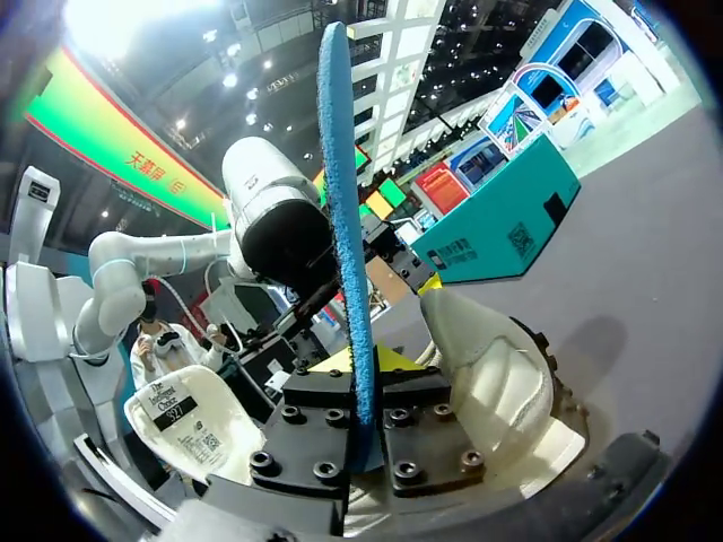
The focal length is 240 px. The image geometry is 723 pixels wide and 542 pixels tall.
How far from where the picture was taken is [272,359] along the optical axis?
7.122 feet

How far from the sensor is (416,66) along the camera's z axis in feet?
18.372

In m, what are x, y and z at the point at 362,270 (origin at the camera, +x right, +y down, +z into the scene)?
(-0.001, 0.003, 0.073)

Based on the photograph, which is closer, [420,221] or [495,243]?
[495,243]

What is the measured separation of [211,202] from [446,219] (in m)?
7.037

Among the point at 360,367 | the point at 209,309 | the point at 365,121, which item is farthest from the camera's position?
the point at 365,121

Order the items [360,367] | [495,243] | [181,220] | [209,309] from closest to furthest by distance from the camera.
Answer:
[360,367] → [495,243] → [209,309] → [181,220]

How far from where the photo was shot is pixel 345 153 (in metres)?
0.070

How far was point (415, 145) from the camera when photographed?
27.727 ft

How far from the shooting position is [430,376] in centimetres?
7.9

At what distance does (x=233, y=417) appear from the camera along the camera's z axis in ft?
0.362

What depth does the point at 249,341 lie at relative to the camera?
2020 millimetres

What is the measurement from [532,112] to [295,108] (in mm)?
6318

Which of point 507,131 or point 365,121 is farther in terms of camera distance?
point 365,121

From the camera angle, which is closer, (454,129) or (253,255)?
(253,255)

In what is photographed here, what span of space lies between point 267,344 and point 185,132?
537.9 centimetres

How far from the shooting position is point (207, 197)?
5.380 metres

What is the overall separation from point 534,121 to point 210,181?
888.9 cm

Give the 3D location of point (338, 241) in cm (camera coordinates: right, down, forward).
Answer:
(-0.9, -0.6, 7.3)

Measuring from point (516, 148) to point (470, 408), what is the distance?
767.5 cm

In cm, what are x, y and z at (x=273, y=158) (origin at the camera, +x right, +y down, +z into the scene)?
(-11.1, -12.1, 25.5)

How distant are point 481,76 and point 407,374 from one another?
10929 millimetres

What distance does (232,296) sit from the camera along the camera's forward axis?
4.857 meters
